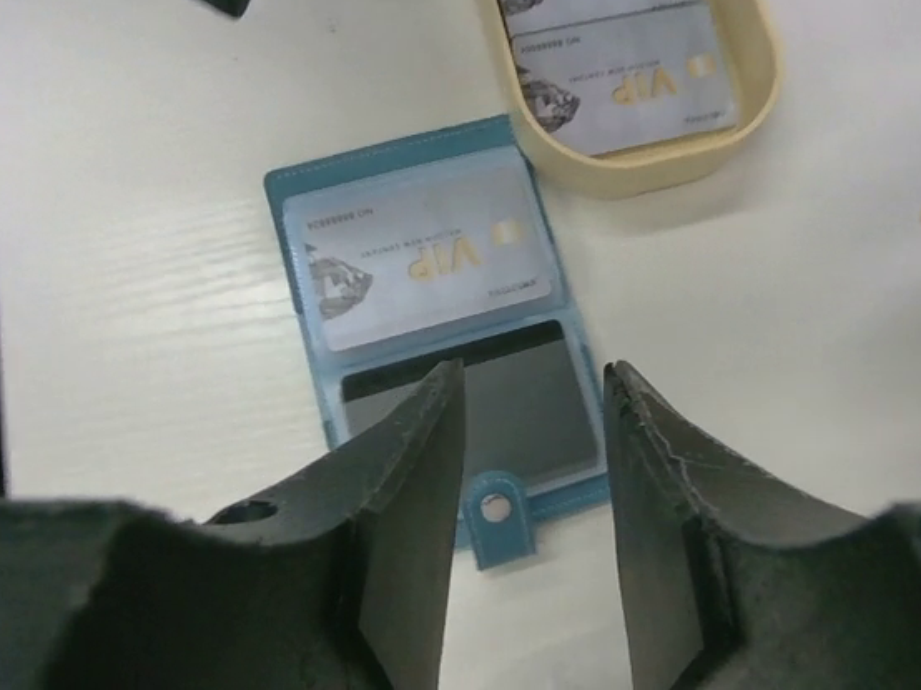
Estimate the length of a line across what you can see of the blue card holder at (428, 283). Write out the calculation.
True span ≈ 16.5 cm
Edges: (395, 142), (500, 563)
Span in the image = √((500 - 395)² + (563 - 142)²) = 434 px
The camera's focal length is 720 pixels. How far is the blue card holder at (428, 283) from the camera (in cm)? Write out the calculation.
Distance = focal length · true span / span in the image = 720 · 16.5 / 434 = 27.4 cm
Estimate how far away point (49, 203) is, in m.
0.281
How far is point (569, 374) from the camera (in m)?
0.270
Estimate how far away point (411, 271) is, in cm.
27.1
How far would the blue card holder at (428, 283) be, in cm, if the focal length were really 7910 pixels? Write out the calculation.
Distance = focal length · true span / span in the image = 7910 · 16.5 / 434 = 300.7 cm
